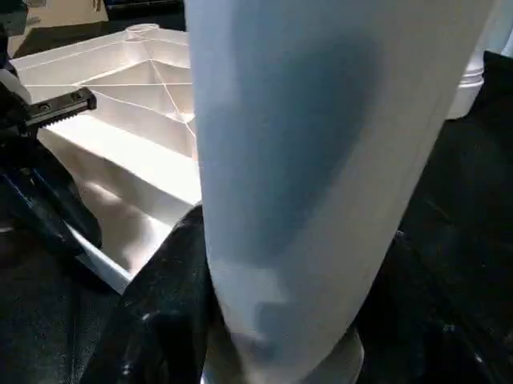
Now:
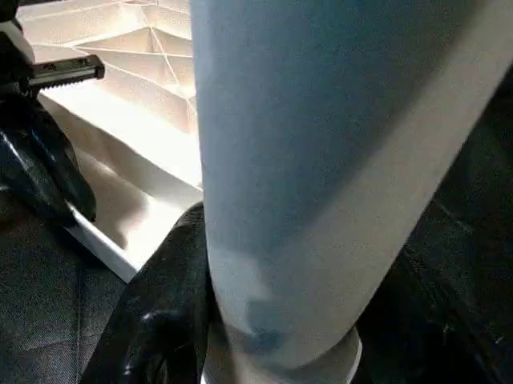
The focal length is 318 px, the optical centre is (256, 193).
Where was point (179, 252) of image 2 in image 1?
on the gripper
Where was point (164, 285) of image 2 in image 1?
on the gripper
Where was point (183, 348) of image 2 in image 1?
on the gripper
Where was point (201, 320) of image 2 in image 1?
on the gripper
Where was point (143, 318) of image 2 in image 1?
on the gripper
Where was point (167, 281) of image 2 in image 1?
on the gripper
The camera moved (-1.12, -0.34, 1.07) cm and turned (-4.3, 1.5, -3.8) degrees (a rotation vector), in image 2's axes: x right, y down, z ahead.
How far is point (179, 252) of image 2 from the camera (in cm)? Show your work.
In image 1: it moves with the camera, so can't triangulate
Estimated depth ≈ 7.0 cm
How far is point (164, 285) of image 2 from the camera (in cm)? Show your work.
In image 1: it moves with the camera, so can't triangulate
Estimated depth ≈ 6.2 cm
